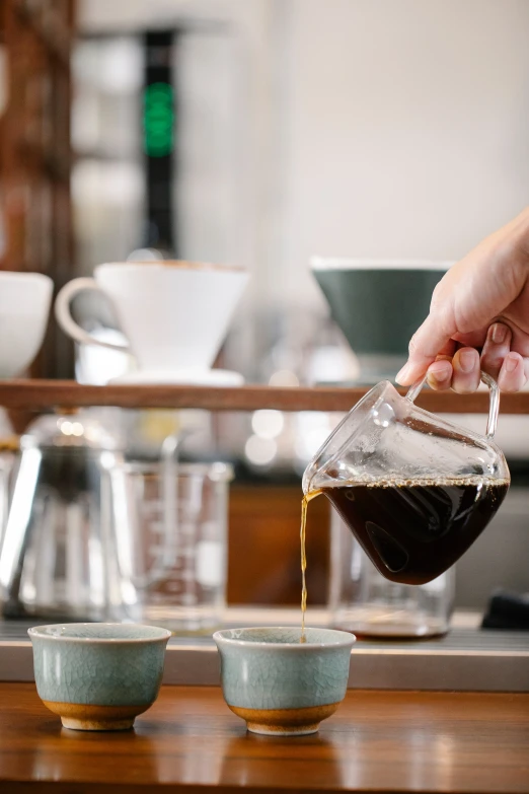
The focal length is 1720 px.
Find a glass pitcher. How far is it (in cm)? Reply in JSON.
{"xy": [410, 481], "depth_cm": 99.4}
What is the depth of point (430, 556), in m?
1.008
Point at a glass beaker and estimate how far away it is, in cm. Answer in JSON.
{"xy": [177, 543], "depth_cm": 121.9}
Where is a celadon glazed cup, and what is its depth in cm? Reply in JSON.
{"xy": [284, 676], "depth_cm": 97.6}
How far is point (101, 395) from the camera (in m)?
1.158
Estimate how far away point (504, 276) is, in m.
1.087
